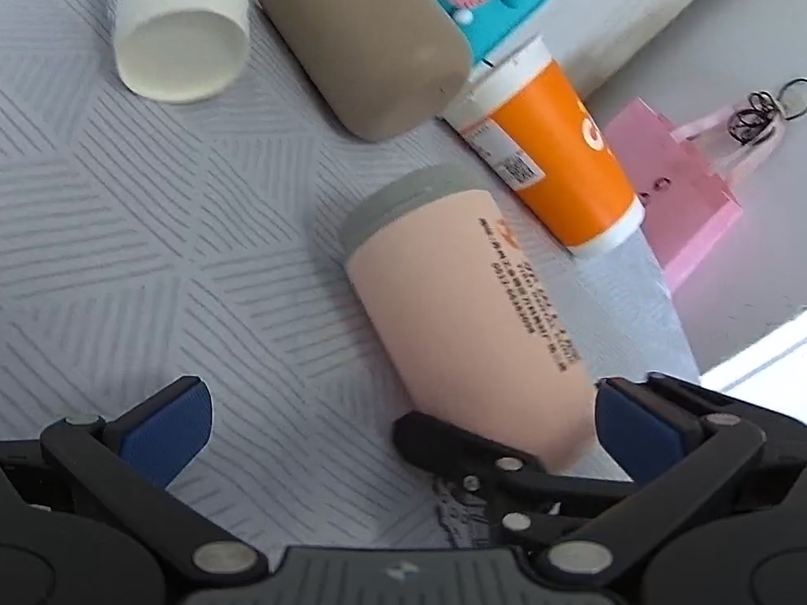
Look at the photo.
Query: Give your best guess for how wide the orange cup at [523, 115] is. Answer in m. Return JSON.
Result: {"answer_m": 0.067}
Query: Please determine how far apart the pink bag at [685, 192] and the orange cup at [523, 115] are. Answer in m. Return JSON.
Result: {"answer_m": 0.696}
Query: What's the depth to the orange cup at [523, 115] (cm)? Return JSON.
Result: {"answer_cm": 34.4}
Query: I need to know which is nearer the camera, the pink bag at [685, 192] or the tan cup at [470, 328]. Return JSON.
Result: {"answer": "tan cup"}
